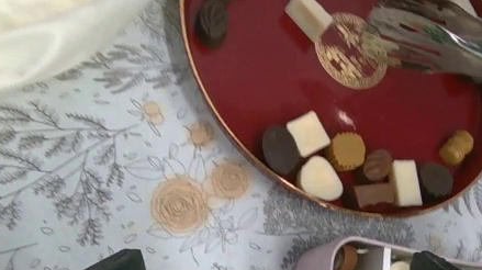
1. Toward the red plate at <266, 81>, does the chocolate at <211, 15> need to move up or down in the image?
down
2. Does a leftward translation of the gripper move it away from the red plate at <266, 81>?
No.
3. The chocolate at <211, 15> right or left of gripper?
left
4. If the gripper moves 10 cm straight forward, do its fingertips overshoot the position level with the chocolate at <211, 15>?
No.
